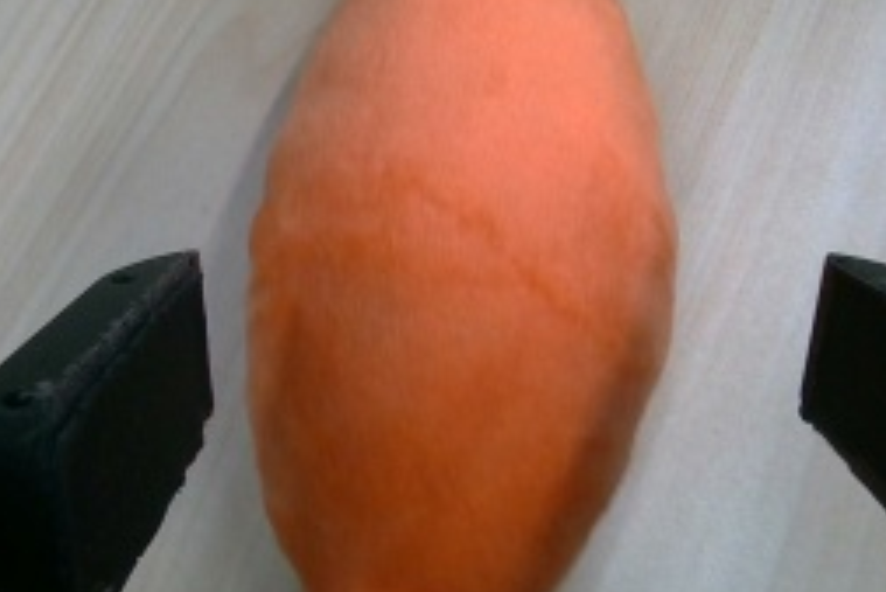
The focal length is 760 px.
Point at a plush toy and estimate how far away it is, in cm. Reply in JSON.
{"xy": [464, 236], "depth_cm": 11.4}
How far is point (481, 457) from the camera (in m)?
0.109
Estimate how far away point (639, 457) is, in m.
0.160
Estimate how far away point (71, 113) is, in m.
0.172
